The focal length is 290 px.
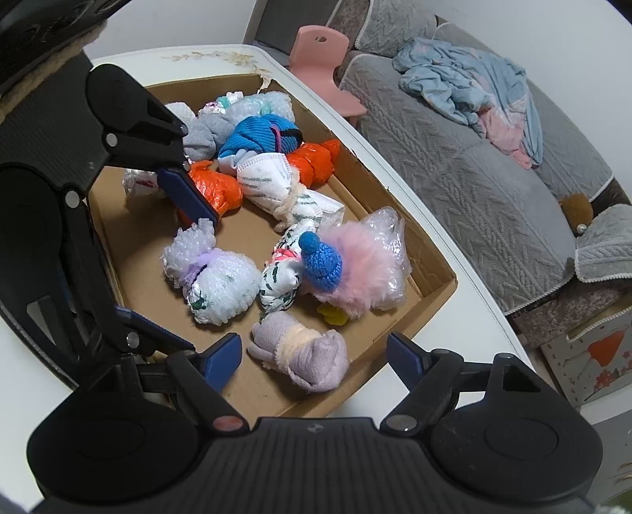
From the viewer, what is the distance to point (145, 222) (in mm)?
202

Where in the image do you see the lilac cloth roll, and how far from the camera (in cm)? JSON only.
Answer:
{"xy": [304, 354], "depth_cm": 14.8}

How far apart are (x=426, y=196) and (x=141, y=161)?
1.02 m

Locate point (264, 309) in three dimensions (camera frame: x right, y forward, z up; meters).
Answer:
(-0.035, 0.203, -0.028)

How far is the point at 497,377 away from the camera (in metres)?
0.07

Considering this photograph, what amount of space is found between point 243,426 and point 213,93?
1.101ft

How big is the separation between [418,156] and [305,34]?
59.9 centimetres

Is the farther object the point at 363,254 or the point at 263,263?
the point at 263,263

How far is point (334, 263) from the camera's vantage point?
174mm

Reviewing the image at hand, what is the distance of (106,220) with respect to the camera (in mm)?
189

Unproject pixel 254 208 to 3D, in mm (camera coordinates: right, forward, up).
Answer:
(-51, 244, 52)

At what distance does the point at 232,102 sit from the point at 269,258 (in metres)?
0.19

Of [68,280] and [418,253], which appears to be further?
[418,253]

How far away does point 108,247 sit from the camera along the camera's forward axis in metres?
0.18

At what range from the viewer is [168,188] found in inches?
6.17

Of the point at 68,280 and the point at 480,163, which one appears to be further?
the point at 480,163

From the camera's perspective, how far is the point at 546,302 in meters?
0.79

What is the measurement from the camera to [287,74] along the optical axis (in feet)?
1.42
